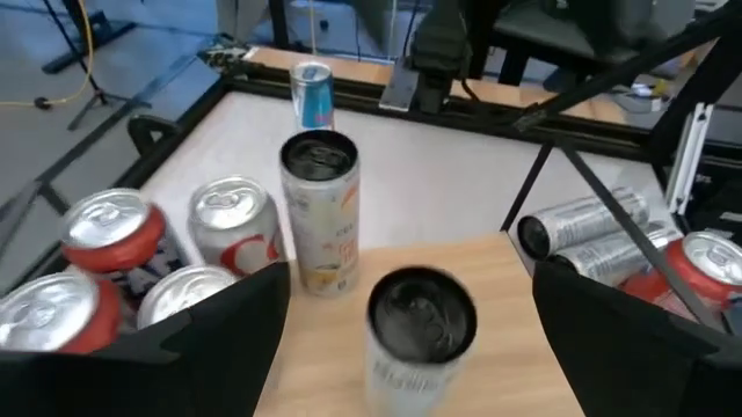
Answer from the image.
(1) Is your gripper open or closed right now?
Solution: It's open.
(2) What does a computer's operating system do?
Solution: It manages the computer's hardware and lets other programs run on it.
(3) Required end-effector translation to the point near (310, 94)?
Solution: To get to the point near (310, 94): 0.092 m to the left, 0.034 m up and 0.393 m forward.
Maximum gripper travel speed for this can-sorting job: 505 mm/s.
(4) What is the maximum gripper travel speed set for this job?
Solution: 505 mm/s.
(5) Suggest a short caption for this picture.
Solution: A robot gripper reaches toward a can on a table scattered with drink cans.
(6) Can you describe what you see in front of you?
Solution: Several drink cans are standing on a white and light wood surface, with a group of red and silver ones on the left and a slim blue and silver one at the back. More cans are on the right, some of them lying on their sides. Two dark gripper fingers reach in from the bottom of the view, and there is a dark frame and some equipment around the table.
